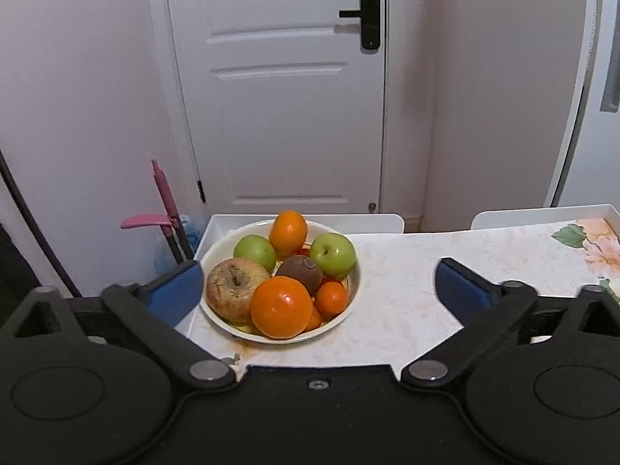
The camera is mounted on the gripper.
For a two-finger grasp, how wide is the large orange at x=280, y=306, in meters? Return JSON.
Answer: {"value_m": 0.061}
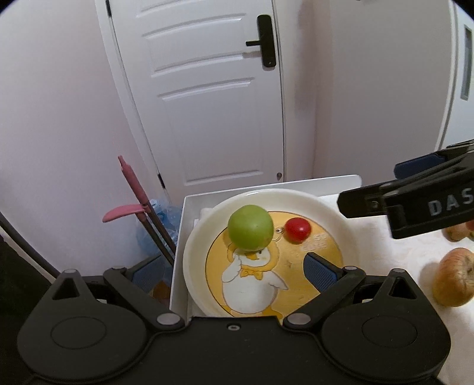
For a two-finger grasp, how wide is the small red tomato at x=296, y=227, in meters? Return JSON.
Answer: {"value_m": 0.033}
